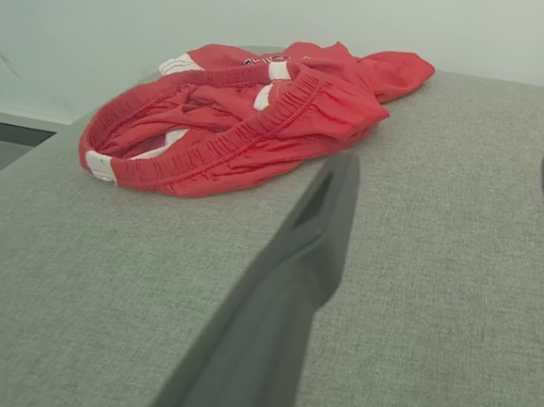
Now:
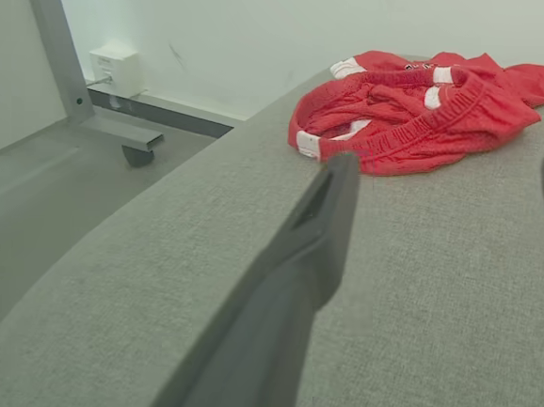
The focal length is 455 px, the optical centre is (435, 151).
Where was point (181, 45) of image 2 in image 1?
[8, 47]
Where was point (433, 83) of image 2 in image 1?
[269, 80]
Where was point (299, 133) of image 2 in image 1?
[89, 154]
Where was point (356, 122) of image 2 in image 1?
[171, 133]
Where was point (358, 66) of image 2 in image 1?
[192, 63]
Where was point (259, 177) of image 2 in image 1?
[39, 212]
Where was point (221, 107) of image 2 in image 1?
[66, 116]
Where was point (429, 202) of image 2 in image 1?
[251, 224]
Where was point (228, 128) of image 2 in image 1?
hidden
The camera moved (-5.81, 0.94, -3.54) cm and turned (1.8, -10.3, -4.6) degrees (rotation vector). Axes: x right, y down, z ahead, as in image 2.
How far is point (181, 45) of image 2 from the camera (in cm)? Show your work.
In image 1: (8, 47)
Lens distortion: too large to triangulate
Depth by eye ≈ 90.7 cm
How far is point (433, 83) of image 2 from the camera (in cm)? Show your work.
In image 1: (269, 80)
Lens distortion: small
Corrected for the turn = (269, 80) rotated by (-1.8, 10.3, 4.6) degrees = (363, 88)
Disparity in x = 363 − 433 = -70 px
Pixels from centre = 363 − 435 = -72 px
Depth = (focal length × move right − pixels from centre × move ahead) / disparity = (455 × (-5.81) − (-72) × (-3.54)) / (-70) = (-2643.55 − 254.88) / (-70) = -2898.43 / (-70) = 41.4 cm
